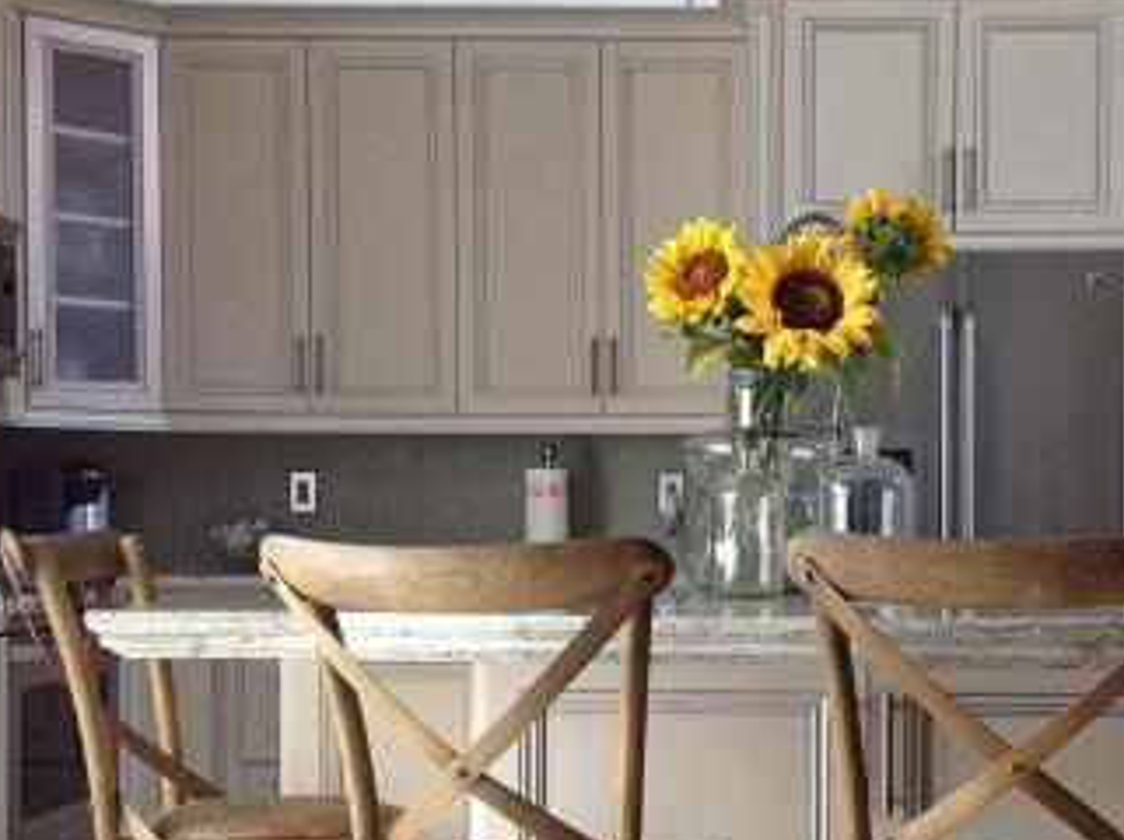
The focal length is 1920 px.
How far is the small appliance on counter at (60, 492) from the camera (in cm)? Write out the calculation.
Endpoints: (8, 496), (112, 496)
True span ~ 29.0 cm
Apparent span = 112 - 8 = 104 px
Distance from the camera = focal length * true span / apparent span = 1920 * 29.0 / 104 = 535.4 cm
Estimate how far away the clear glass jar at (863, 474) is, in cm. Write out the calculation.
Endpoints: (869, 426), (869, 535)
True span ~ 15.3 cm
Apparent span = 535 - 426 = 109 px
Distance from the camera = focal length * true span / apparent span = 1920 * 15.3 / 109 = 269.5 cm
